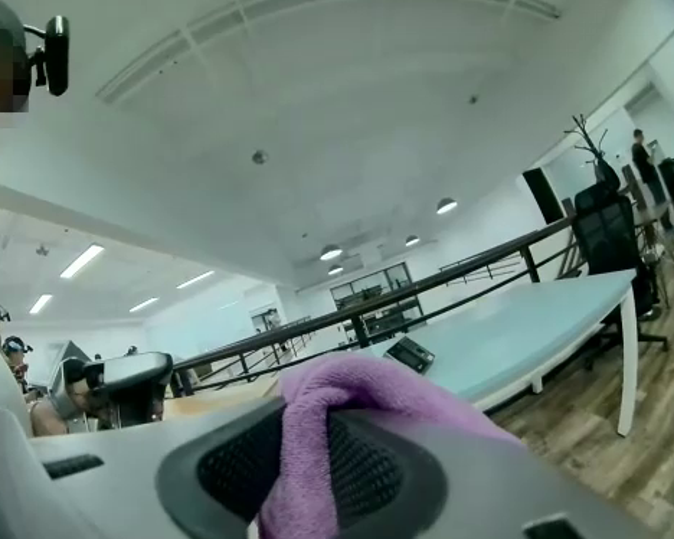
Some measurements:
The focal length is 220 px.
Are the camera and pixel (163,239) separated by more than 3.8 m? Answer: no
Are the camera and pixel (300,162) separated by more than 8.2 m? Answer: no
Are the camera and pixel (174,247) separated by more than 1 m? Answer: yes
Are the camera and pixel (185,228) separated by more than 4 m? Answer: no
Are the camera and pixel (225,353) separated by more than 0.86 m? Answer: yes
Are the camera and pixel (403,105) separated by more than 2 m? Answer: yes
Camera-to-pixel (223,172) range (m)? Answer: 2.85
